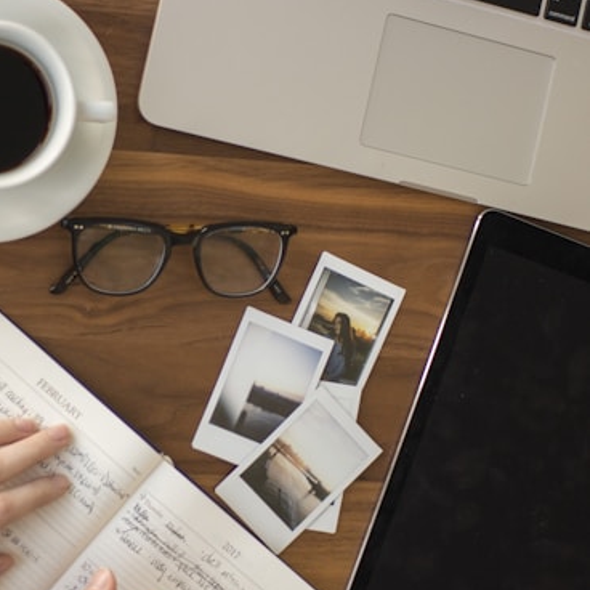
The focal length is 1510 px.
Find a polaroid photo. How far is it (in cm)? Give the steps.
Pixel: (299, 472)
Edges: (246, 523), (351, 419)
Size in the image = sqrt((351 - 246)^2 + (523 - 419)^2) = 148 px
Real size ≈ 9.0 cm
Distance = focal length * real size / size in the image = 1510 * 9.0 / 148 = 91.8 cm
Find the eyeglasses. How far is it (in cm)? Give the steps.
Pixel: (153, 249)
Edges: (72, 252), (284, 255)
Size in the image = sqrt((284 - 72)^2 + (255 - 252)^2) = 212 px
Real size ≈ 12.6 cm
Distance = focal length * real size / size in the image = 1510 * 12.6 / 212 = 89.7 cm
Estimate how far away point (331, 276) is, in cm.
91.9
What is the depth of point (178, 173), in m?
0.901
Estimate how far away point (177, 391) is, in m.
0.911
